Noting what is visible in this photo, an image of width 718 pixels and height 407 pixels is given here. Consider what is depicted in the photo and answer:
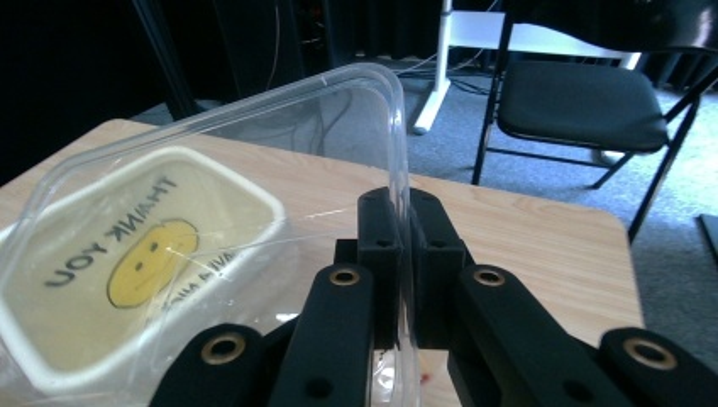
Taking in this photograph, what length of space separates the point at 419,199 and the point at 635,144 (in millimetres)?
928

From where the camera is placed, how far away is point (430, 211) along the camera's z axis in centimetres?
9.1

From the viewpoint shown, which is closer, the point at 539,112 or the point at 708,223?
the point at 539,112

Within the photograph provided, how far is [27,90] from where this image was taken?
45.22 inches

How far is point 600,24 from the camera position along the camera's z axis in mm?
680

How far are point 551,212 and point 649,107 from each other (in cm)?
67.6

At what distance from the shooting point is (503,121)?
896mm

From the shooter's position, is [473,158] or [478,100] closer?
[473,158]

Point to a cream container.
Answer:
(127, 255)

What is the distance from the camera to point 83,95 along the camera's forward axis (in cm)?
130.2

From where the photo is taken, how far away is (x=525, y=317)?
0.197ft

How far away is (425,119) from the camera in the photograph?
160.9cm

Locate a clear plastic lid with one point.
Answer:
[256, 170]

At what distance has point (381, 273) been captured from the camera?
0.079m

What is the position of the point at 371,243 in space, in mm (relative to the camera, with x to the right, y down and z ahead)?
(3, 9, 80)

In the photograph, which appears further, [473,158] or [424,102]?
[424,102]

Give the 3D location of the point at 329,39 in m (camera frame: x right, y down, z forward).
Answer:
(-0.120, -0.677, 1.526)

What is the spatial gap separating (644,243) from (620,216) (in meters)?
0.110

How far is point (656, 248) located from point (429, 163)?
76.1cm
